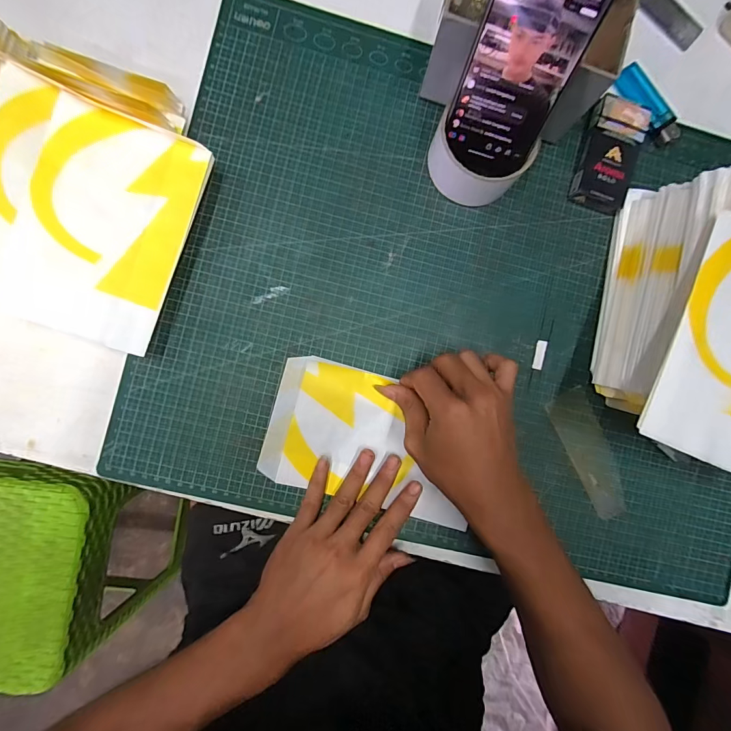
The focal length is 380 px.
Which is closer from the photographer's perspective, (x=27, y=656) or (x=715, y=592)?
(x=715, y=592)

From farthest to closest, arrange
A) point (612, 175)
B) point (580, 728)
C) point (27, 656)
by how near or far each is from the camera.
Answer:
point (27, 656), point (612, 175), point (580, 728)

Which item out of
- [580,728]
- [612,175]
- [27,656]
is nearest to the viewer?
[580,728]

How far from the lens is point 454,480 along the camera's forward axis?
276 mm

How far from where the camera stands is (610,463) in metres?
0.360

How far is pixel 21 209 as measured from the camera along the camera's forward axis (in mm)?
286

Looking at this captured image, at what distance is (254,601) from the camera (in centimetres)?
30.0

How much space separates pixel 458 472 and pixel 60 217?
1.171ft

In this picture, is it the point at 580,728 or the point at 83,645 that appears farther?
the point at 83,645

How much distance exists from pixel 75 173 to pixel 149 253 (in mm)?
78

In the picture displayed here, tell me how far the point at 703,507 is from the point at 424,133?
1.459 feet

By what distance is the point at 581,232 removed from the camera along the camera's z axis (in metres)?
0.365

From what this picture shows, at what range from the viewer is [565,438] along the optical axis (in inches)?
13.95

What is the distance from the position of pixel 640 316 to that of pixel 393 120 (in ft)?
0.927

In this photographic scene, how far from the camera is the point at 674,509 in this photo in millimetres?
364

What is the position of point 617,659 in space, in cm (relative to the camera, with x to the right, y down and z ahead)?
(19.1, 22.4, 28.8)

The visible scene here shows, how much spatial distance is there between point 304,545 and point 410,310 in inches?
8.58

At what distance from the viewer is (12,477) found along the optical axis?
512 millimetres

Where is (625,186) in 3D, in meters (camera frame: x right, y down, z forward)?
(0.243, -0.167, 0.355)

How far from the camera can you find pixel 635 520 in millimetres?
360

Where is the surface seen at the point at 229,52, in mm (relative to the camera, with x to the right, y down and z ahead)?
(-122, -279, 338)

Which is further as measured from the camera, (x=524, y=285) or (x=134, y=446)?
(x=524, y=285)

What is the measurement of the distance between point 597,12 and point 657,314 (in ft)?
0.725
